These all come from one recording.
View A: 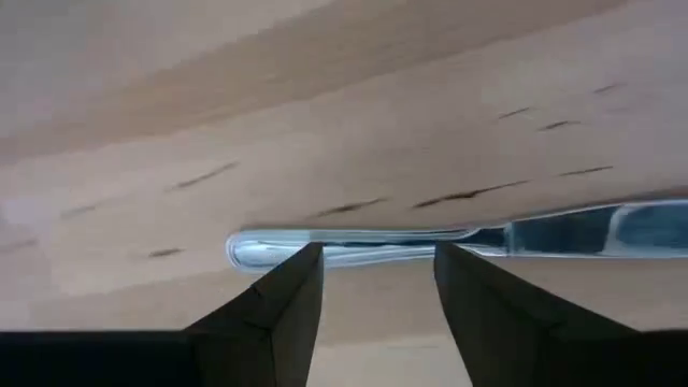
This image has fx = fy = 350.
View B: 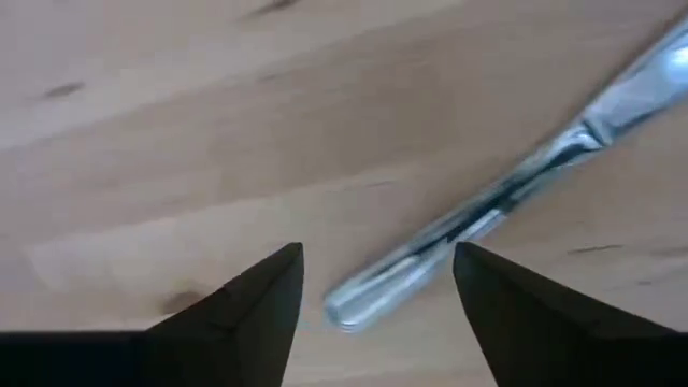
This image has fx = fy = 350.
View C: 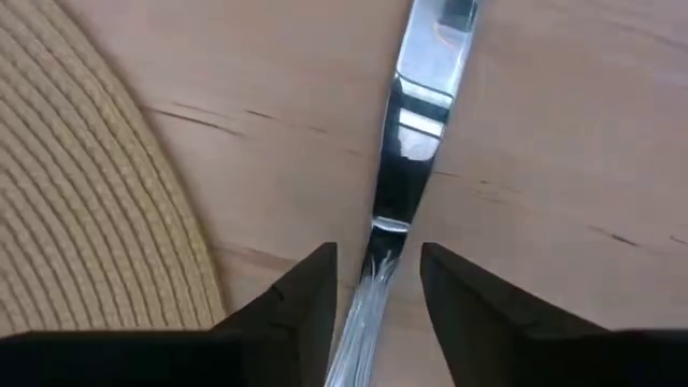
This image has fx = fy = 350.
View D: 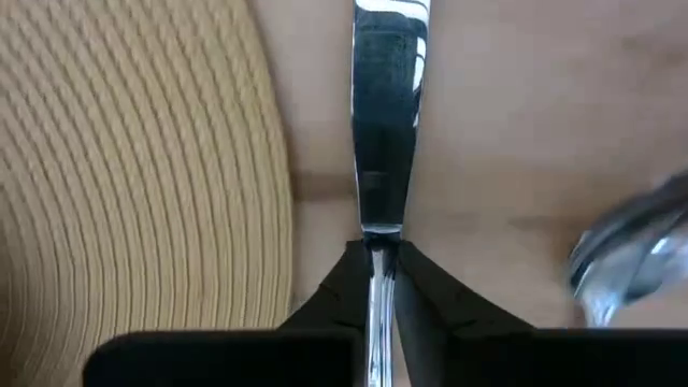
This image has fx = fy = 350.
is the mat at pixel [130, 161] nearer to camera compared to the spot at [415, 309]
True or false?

false

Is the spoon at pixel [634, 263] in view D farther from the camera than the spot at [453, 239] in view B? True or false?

false

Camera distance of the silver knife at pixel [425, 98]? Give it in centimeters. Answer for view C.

10.5

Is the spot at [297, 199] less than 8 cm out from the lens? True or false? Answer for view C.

false

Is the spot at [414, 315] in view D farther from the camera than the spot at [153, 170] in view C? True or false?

false

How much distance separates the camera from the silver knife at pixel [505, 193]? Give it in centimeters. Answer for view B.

12.0

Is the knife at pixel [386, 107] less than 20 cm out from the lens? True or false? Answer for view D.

true

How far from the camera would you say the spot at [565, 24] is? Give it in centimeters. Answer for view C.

10.4

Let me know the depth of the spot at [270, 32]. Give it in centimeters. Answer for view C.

10.2

